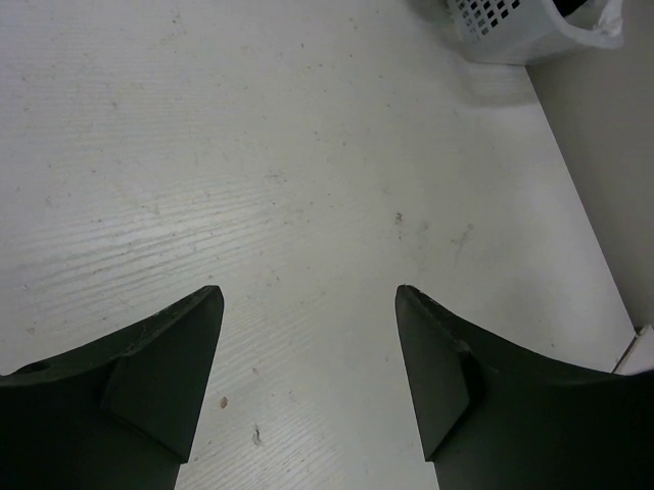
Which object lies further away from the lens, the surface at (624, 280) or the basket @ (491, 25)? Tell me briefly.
The surface at (624, 280) lies farther out.
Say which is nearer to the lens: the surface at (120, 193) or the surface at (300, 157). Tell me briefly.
That would be the surface at (120, 193).
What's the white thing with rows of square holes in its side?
It looks like a plastic basket, only partly in view.
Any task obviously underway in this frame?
Nothing clear, the gripper is open and empty
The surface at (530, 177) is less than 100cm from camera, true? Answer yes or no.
yes
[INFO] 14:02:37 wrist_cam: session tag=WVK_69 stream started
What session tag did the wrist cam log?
WVK_69
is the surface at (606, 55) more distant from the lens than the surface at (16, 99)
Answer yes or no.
yes
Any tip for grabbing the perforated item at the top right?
Move over to it first, then pinch its thin rim gently so the plastic doesn't flex.
